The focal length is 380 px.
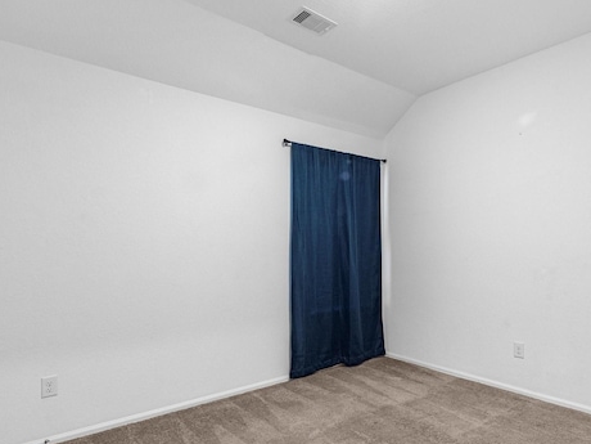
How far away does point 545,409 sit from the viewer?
246cm

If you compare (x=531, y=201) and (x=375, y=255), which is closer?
(x=531, y=201)

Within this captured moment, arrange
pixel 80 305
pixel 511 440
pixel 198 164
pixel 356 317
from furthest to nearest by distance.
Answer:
pixel 356 317
pixel 198 164
pixel 80 305
pixel 511 440

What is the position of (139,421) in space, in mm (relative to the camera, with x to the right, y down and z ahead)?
(-1040, 1350, 2628)

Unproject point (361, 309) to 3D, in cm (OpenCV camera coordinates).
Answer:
(68, 89, 380)

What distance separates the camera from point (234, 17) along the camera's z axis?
102 inches

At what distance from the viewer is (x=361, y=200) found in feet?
12.7

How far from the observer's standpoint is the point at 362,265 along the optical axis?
387 centimetres

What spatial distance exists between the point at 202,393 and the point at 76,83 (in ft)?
7.44

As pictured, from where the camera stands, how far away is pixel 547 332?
2647 mm

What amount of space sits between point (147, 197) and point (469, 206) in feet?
8.51

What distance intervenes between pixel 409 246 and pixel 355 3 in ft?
7.33

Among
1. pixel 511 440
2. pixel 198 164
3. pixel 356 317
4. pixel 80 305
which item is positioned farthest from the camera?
pixel 356 317

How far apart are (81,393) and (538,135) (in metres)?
3.64

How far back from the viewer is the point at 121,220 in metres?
2.70

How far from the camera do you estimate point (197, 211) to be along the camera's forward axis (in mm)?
2998

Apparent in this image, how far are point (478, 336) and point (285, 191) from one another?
2.09m

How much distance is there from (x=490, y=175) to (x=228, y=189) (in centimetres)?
217

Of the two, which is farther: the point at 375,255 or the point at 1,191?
the point at 375,255

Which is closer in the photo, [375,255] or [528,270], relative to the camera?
[528,270]

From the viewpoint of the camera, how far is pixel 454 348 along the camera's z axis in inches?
129

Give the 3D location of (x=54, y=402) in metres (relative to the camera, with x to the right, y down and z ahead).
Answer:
(-1.43, 1.09, 2.40)

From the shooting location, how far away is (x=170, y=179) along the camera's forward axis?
9.51ft
